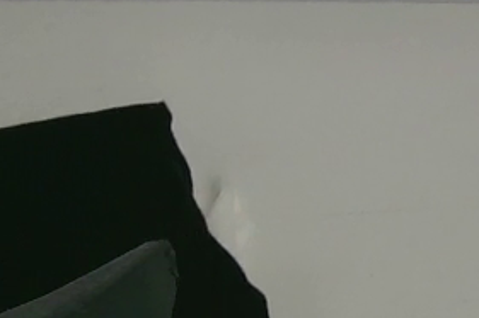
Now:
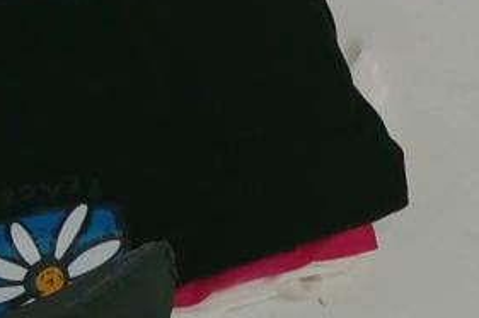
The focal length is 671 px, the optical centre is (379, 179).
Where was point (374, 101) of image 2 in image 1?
[233, 245]
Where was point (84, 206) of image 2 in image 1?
out of view
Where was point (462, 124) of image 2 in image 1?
[329, 254]
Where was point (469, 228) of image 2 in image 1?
out of view
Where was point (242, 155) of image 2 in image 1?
out of view
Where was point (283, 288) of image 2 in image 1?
out of view
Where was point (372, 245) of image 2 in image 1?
out of view
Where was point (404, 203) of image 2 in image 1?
out of view
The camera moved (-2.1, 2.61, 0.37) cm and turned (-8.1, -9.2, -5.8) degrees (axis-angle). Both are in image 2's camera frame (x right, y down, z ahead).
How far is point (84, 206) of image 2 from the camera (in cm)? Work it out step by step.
Match in image 1: out of view, so can't triangulate
Depth by eye ≈ 36.6 cm
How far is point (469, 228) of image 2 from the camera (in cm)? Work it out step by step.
Match in image 1: out of view, so can't triangulate
Depth by eye ≈ 48.1 cm
